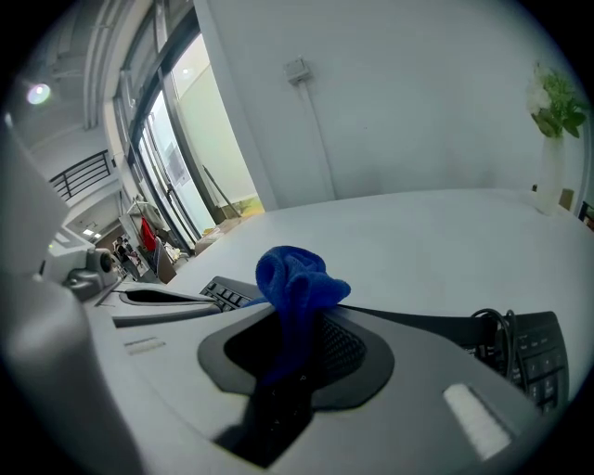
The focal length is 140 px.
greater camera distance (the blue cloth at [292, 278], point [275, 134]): point [275, 134]
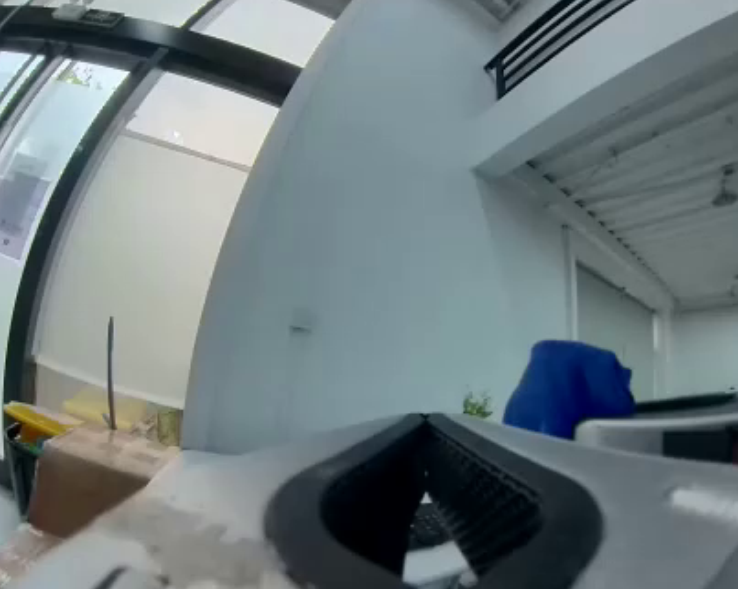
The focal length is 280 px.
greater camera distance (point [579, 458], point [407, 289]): point [407, 289]
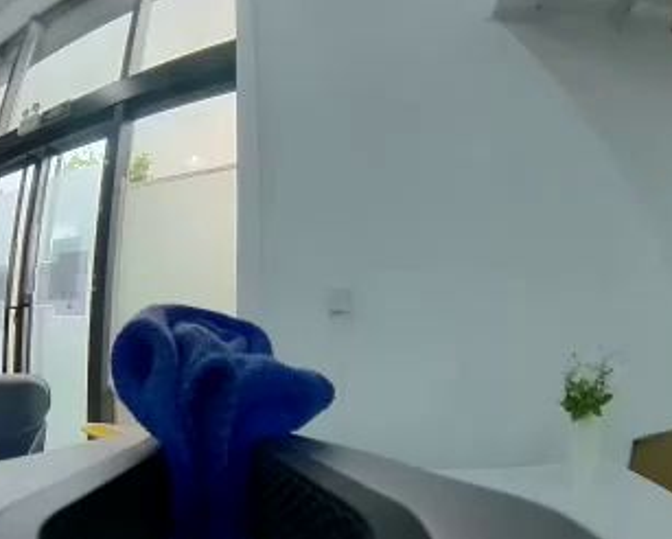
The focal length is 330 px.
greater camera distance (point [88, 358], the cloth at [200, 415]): point [88, 358]
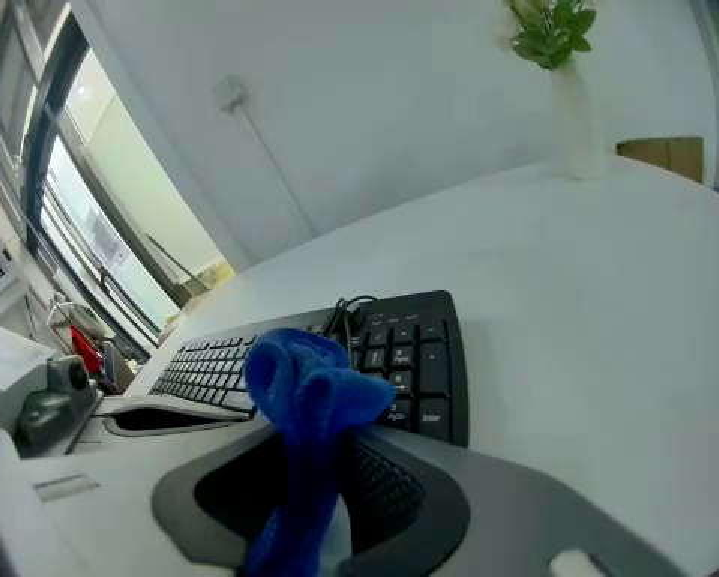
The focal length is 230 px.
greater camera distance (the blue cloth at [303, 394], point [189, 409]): point [189, 409]
